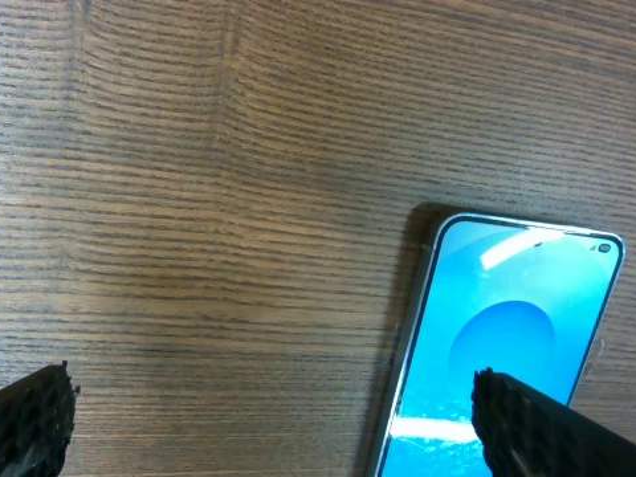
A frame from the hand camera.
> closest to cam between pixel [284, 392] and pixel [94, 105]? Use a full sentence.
In this photo, of pixel [284, 392] and pixel [94, 105], the one closer to the camera is pixel [94, 105].
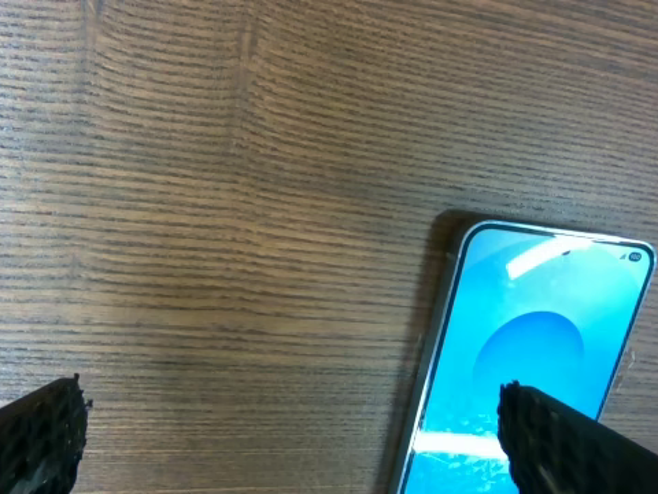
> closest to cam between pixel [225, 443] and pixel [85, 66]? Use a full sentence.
In this photo, of pixel [225, 443] and pixel [85, 66], the one closer to the camera is pixel [85, 66].
